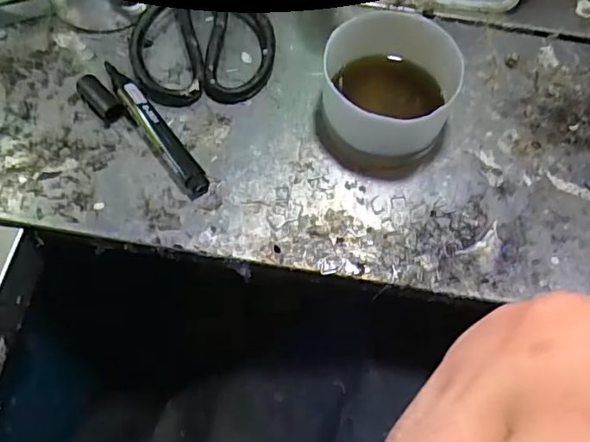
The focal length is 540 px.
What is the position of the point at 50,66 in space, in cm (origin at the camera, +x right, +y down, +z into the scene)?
(-18.3, -11.6, 42.1)

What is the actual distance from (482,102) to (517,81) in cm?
3.9

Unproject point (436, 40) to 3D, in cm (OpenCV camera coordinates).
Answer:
(9.5, -12.1, 35.6)

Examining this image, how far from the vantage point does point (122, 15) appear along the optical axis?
43.2cm

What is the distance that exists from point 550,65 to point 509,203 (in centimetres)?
13.9

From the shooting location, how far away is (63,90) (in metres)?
0.41

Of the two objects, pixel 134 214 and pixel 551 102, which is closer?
pixel 134 214

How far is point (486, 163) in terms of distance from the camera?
389 mm

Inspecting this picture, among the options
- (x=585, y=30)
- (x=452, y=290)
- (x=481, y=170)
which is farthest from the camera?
(x=585, y=30)

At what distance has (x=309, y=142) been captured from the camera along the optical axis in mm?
396

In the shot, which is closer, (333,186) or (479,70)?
(333,186)

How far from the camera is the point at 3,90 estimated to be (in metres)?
0.41

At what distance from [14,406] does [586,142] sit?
52.6 cm

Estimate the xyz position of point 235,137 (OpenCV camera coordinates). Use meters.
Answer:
(-0.043, -0.061, 0.397)

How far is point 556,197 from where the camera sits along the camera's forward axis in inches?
14.86

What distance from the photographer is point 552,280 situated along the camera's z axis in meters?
0.35

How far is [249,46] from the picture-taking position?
431mm

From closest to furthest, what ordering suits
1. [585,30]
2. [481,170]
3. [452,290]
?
[452,290], [481,170], [585,30]

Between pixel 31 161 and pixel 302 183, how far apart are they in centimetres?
18.8

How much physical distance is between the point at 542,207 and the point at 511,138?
60 millimetres

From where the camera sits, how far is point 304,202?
0.38 meters

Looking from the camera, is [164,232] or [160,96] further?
[160,96]

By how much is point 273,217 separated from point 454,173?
0.14 m
